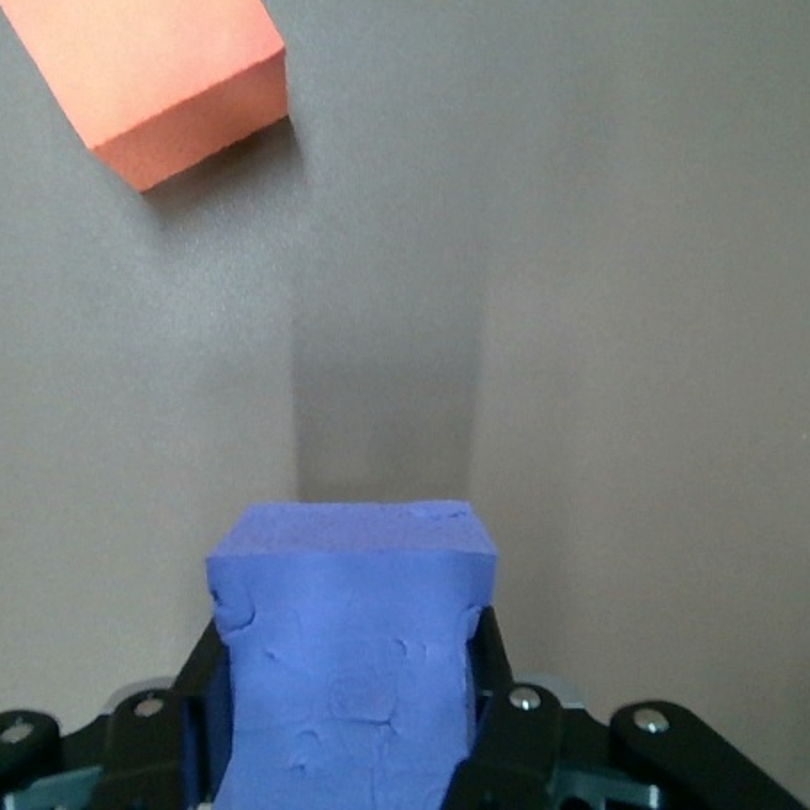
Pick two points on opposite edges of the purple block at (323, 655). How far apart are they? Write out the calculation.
True size ≈ 4.7 cm
Edge pixels: (231, 655), (466, 655)
Size in the image = 466 - 231 = 235 px
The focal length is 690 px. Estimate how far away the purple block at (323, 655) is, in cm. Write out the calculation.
Depth = focal length · true size / size in the image = 690 · 4.7 / 235 = 13.8 cm
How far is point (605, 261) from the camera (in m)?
0.256
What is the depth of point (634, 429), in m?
0.262
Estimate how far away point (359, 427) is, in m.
0.249
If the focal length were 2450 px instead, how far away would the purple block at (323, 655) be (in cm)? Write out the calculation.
Depth = focal length · true size / size in the image = 2450 · 4.7 / 235 = 49.0 cm
